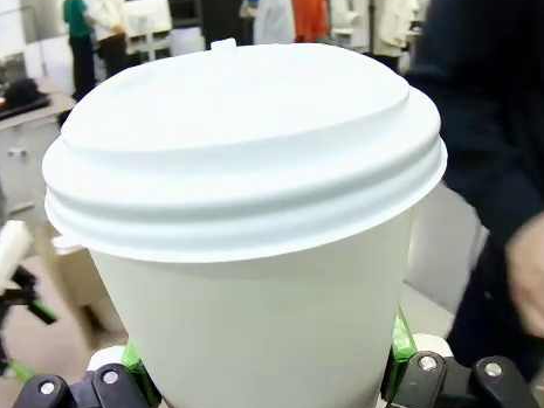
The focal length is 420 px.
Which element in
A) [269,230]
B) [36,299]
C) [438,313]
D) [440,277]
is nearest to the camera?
[269,230]

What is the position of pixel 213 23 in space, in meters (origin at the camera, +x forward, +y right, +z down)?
(6.194, -0.897, -2.798)

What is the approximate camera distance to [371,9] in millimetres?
2732

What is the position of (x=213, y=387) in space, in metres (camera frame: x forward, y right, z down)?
(0.089, -0.013, 0.041)

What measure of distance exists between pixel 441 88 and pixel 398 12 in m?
2.778

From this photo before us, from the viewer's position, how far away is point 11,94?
67.14 inches

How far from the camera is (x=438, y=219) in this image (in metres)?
2.431

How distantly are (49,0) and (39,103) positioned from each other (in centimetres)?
439.2

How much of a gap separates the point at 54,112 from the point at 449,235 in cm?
214.4

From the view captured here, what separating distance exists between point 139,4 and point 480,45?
4.960 m

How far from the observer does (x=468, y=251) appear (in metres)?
2.123

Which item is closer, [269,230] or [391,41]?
[269,230]

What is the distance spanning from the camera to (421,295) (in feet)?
6.115

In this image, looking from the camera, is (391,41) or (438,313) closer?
(438,313)

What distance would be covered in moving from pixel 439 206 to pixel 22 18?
5630 mm

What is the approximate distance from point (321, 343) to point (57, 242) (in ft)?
1.546

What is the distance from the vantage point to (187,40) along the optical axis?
14.932 ft

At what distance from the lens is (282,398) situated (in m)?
0.090

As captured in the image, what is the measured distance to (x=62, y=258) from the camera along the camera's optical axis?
18.49 inches

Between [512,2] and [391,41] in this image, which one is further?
[391,41]

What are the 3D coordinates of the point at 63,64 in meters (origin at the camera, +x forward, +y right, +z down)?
(5.380, -2.966, -1.991)

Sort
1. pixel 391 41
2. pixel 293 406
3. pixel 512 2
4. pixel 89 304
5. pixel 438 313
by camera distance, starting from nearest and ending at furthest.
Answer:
pixel 293 406 → pixel 512 2 → pixel 89 304 → pixel 438 313 → pixel 391 41

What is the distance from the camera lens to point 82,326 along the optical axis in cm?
50.1
